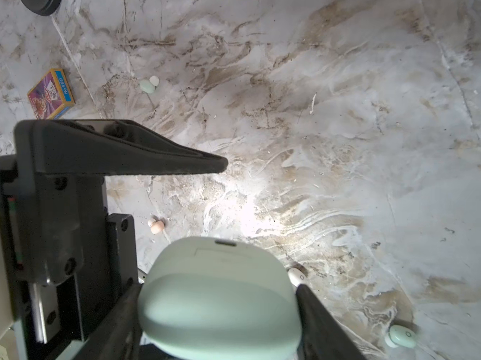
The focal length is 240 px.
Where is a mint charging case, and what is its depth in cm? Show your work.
Position in the image: (219, 305)
Edge pixels: (142, 287), (300, 318)
Span in pixels = sqrt((300 - 142)**2 + (318 - 287)**2) = 161 px
Actual span ~ 5.7 cm
Depth = focal length * actual span / span in pixels = 240 * 5.7 / 161 = 8.5 cm
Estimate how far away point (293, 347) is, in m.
0.082
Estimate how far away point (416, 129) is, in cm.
20.8
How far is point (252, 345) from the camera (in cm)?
7.9
